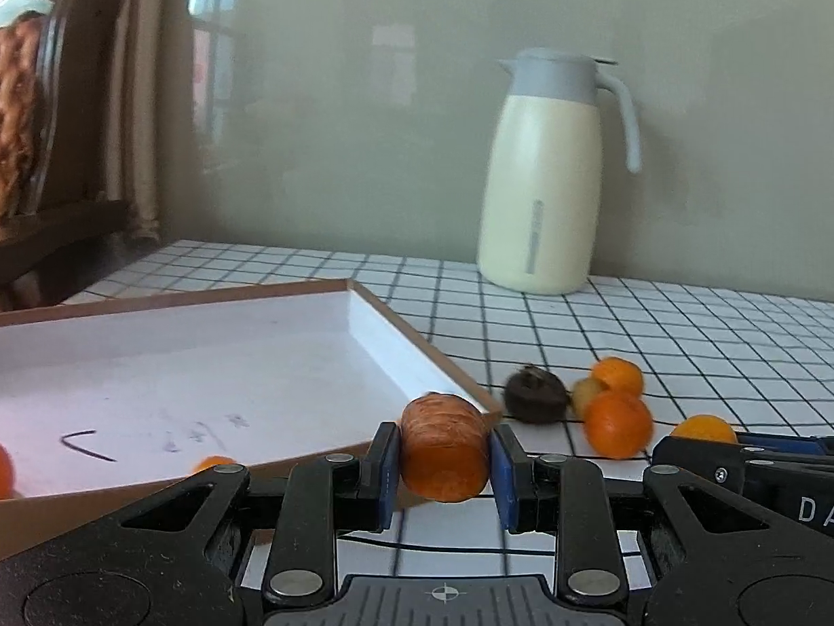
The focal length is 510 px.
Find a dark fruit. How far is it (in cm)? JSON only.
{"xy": [534, 395], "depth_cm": 30.9}
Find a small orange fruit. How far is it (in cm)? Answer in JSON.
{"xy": [617, 419], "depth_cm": 26.8}
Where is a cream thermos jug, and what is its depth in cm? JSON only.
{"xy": [541, 193], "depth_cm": 51.7}
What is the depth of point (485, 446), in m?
0.131
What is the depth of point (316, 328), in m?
0.398
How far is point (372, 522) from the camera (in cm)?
9.7
